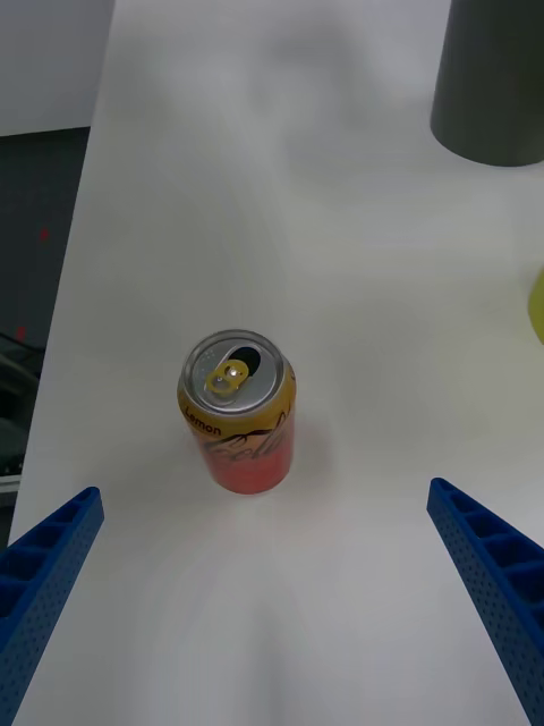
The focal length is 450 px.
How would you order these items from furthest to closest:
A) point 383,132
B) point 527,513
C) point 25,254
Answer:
point 25,254
point 383,132
point 527,513

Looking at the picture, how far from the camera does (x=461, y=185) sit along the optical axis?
509 millimetres

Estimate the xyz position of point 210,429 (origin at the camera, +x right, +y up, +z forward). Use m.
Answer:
(-0.029, -0.032, 0.229)

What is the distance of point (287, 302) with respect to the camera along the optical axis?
1.365 feet

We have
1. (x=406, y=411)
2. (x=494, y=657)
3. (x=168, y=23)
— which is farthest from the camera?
(x=168, y=23)

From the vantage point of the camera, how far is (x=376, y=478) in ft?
1.07

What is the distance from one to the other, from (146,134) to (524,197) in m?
0.46

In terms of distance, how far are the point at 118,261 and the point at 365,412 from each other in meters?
0.28

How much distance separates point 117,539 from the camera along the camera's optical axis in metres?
0.30

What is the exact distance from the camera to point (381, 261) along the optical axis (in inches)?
17.59

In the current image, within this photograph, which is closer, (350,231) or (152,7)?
(350,231)

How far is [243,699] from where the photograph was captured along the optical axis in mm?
255

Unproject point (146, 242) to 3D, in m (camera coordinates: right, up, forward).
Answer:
(-0.125, 0.129, 0.462)

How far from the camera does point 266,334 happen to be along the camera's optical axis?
39.6 centimetres

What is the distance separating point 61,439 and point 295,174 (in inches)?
15.17

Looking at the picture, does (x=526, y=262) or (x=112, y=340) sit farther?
(x=526, y=262)

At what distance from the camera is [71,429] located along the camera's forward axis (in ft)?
1.13

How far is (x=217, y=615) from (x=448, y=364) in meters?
0.27

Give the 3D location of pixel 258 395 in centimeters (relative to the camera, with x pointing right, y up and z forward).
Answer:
(-0.4, -1.5, 22.8)

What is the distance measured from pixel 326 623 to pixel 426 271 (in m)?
0.32

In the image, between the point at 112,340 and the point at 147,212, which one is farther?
the point at 147,212

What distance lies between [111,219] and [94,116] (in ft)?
0.72

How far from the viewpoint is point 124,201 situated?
0.50 meters
